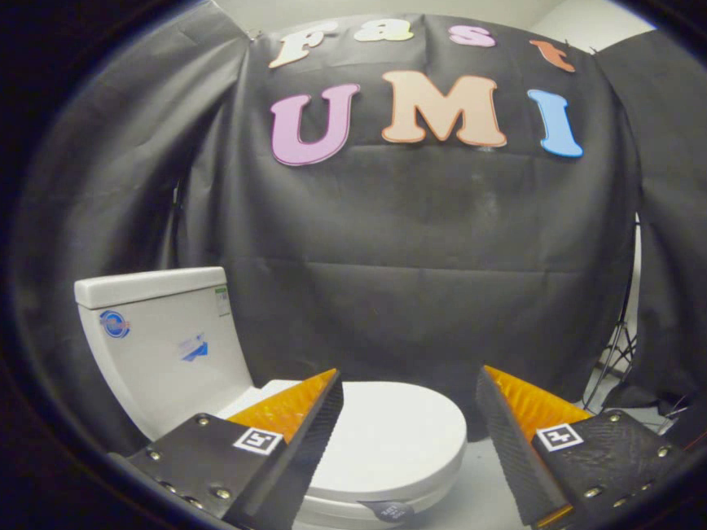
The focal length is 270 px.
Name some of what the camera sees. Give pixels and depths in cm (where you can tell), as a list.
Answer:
- toilet lid (394, 436)
- tank (162, 343)
- black cloth wall (414, 279): 66.4 cm

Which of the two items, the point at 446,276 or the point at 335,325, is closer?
the point at 446,276

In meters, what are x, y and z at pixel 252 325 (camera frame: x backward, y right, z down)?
(-0.805, -0.336, 0.215)

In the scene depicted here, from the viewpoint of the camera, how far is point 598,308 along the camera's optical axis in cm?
55.2

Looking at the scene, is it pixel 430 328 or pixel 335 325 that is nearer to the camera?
pixel 430 328

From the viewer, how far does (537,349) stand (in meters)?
0.582

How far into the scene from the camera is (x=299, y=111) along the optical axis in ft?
2.491

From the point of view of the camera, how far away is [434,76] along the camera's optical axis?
0.635m

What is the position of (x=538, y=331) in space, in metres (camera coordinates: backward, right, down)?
(-0.578, 0.495, 0.212)

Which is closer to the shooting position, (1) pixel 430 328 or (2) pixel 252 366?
(1) pixel 430 328

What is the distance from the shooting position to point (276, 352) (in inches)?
31.04

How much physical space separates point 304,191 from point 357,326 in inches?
18.30

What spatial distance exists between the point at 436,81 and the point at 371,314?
33.63 inches

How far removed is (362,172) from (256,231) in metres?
0.377

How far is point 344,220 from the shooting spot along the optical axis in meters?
0.721

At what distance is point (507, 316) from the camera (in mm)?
596

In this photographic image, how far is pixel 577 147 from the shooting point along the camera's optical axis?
55.5 centimetres

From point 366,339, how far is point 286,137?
759 millimetres
